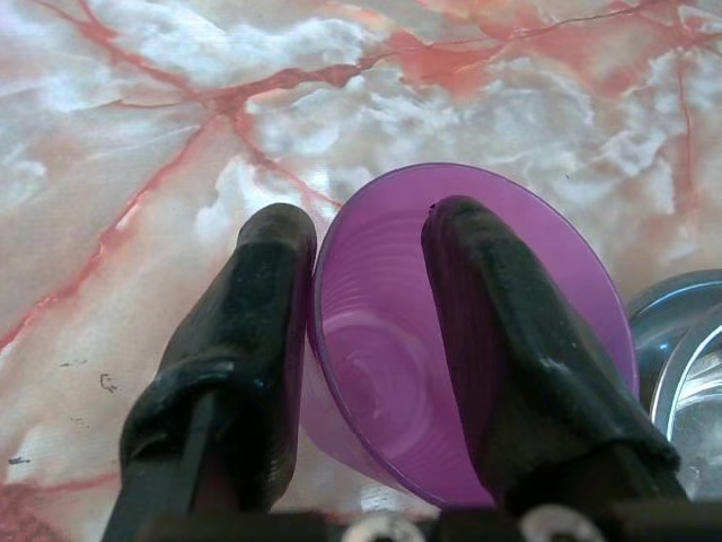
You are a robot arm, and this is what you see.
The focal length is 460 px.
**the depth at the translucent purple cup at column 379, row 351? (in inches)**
It's roughly 6.7 inches from the lens.

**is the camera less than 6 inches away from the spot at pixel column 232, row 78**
Nope.

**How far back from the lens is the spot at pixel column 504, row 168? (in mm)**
It's about 234 millimeters away.

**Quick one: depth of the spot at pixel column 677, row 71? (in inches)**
12.0 inches or so.

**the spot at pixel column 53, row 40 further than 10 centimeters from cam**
Yep.

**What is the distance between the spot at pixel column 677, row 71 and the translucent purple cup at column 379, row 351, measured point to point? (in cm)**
I'd say 29.5 centimeters.

